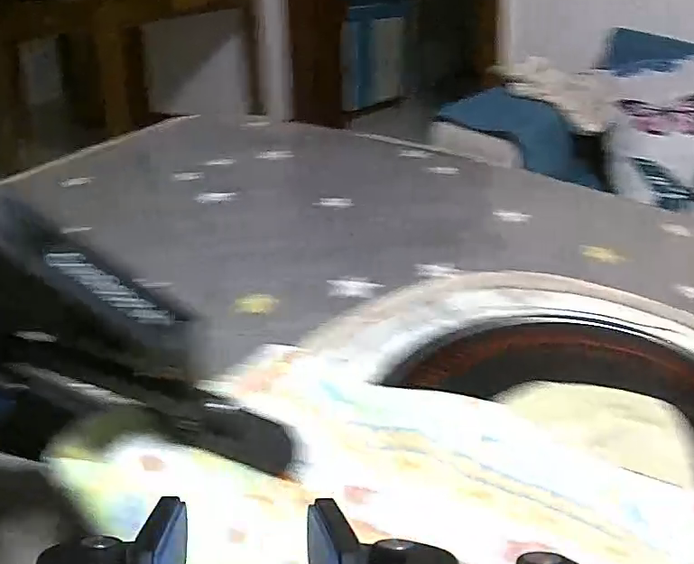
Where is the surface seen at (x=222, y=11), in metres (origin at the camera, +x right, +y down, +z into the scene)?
(-0.473, -1.114, 2.548)

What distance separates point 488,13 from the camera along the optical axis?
1.996 m

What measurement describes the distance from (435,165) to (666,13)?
60.36 inches

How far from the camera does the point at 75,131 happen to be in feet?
10.789

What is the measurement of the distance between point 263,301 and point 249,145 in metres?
0.318

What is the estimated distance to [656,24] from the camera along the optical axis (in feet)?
5.615

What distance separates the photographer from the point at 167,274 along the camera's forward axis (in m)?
0.415

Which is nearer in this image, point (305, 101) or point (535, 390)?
point (535, 390)

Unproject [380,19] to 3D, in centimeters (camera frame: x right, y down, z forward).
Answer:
(20.2, -134.6, 326.0)

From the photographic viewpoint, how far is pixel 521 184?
57.8 cm

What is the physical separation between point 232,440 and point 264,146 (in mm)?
491

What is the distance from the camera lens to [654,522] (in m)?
0.219

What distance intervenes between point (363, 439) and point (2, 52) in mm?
2657

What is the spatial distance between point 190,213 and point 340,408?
293 millimetres

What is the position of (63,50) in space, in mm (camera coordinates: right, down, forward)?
(-1761, -1534, 3864)

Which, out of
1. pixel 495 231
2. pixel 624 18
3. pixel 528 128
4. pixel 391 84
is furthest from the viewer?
pixel 391 84

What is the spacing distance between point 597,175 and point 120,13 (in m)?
1.499

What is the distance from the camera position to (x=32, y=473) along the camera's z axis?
255mm

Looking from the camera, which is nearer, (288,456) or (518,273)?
(288,456)

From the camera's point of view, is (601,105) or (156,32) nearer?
(601,105)

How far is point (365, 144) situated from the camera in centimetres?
66.7

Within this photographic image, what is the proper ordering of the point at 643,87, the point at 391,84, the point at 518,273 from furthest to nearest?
the point at 391,84 > the point at 643,87 > the point at 518,273

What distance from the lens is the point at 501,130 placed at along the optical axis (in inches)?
49.89
